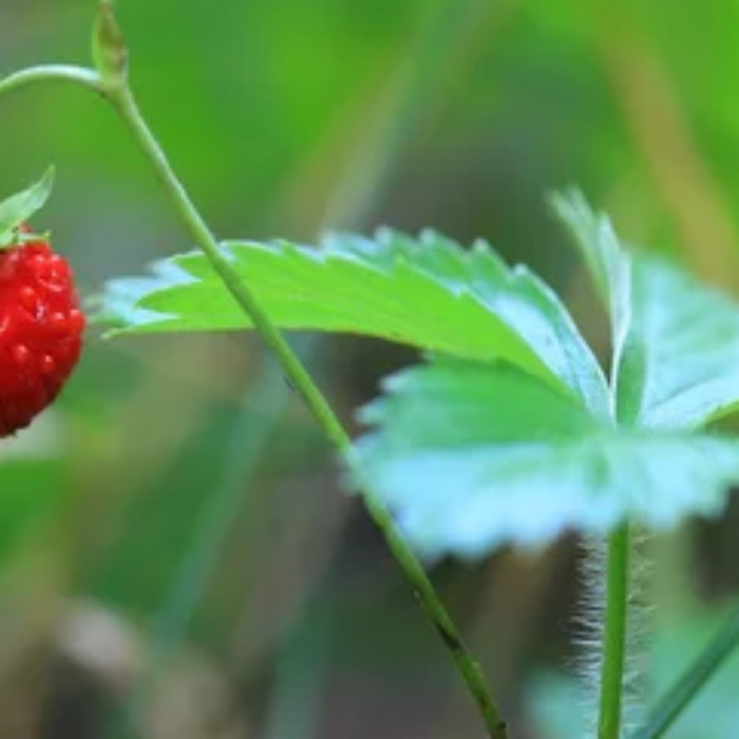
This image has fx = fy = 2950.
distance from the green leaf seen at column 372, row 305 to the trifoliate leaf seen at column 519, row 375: 0.9 centimetres
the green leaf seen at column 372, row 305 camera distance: 15.6 centimetres
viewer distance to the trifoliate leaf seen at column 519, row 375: 15.4 centimetres
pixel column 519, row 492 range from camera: 14.2 centimetres
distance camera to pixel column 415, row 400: 15.0 centimetres
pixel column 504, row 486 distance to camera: 14.3 centimetres
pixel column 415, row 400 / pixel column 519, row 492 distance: 1.0 centimetres
